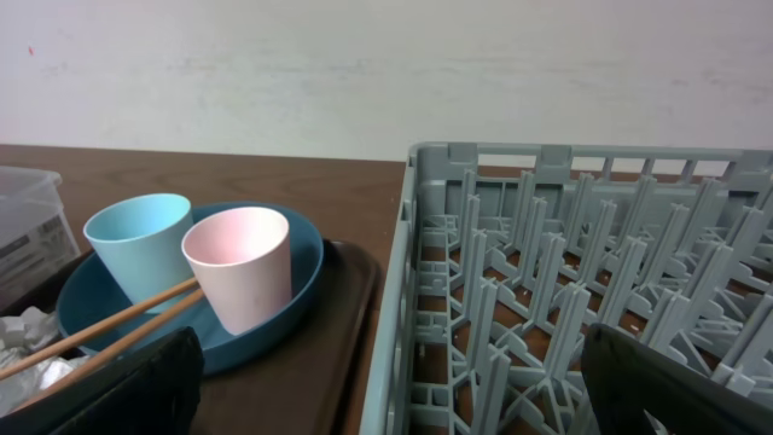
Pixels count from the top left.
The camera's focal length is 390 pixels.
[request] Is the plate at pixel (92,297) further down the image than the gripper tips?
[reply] No.
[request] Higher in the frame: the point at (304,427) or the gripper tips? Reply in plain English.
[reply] In the frame, the gripper tips appear higher than the point at (304,427).
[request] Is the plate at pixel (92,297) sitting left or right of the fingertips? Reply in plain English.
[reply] From the hand's current position, the plate at pixel (92,297) is to the left.
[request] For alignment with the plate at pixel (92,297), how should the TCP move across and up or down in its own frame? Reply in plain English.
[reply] The alignment correction needed for the plate at pixel (92,297) in the end effector's frame is 0.232 metres to the left and 0.116 metres down.
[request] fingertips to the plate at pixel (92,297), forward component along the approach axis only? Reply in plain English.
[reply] The plate at pixel (92,297) lies ahead of the gripper tips, along the gripper axis, by 0.180 metres.
